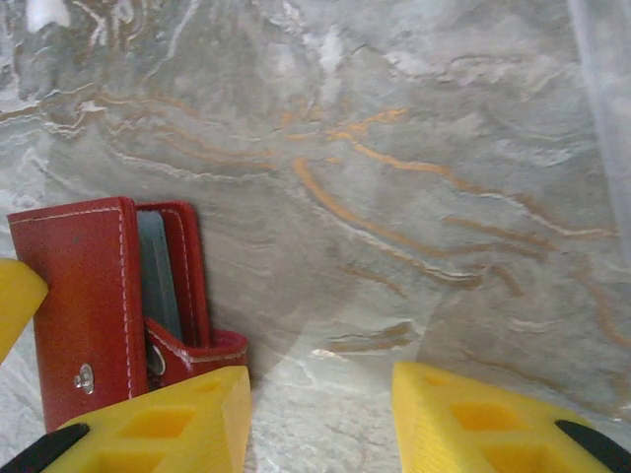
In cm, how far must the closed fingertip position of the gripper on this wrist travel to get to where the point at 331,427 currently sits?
2.5

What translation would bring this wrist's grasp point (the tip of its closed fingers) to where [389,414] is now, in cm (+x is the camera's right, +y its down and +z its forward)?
(1.8, 1.1, 0.7)

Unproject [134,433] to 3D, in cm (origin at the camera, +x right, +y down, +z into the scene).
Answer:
(-3.2, 3.5, 6.7)

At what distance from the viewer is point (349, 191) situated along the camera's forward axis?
0.094 m

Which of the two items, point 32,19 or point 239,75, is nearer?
point 239,75

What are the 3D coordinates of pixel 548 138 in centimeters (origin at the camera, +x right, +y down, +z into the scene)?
(4.6, -1.9, 7.5)

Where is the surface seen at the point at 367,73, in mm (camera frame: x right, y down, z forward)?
(11, -37, 88)

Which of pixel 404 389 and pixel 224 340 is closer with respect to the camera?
pixel 404 389

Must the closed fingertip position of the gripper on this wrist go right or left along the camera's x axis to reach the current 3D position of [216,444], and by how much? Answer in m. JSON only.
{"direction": "left", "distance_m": 0.019}

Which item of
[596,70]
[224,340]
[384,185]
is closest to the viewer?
[596,70]

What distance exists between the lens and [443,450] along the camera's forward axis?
0.196 feet

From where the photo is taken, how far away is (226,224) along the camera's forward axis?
11.1 cm

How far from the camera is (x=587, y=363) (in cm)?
8.0

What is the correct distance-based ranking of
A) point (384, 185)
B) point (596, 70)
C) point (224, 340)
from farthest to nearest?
point (224, 340), point (384, 185), point (596, 70)

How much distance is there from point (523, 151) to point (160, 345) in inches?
3.92

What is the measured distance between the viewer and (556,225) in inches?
3.05

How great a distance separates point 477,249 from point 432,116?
0.101ft

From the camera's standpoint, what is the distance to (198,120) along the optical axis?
0.357 ft

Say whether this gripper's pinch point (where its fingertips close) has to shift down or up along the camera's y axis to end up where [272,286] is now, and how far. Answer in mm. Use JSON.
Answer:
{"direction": "up", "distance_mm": 22}

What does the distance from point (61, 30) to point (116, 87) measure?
30 mm

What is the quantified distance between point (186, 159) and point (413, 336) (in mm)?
80

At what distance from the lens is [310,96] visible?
9.4 cm

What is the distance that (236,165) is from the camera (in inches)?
4.19

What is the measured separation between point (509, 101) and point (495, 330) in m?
0.049

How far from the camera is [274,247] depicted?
0.106 m

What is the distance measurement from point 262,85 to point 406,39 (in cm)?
3.7

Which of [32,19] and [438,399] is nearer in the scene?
[438,399]
